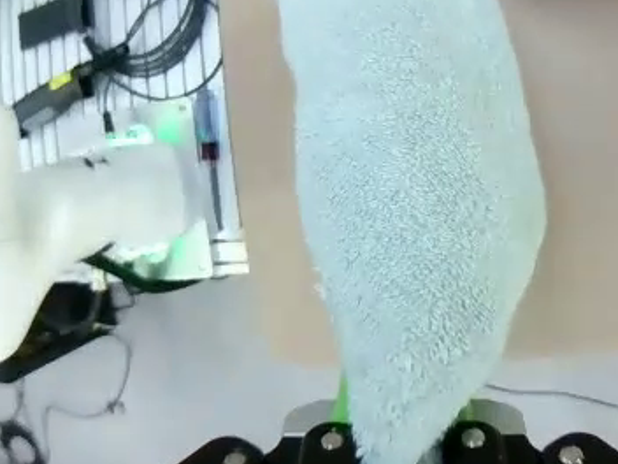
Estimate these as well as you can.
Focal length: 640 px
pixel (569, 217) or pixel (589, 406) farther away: pixel (589, 406)
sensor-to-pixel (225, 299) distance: 1.75 m
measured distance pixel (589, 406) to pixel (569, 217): 1.13 m
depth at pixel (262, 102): 0.64 m
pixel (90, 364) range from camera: 1.94 m
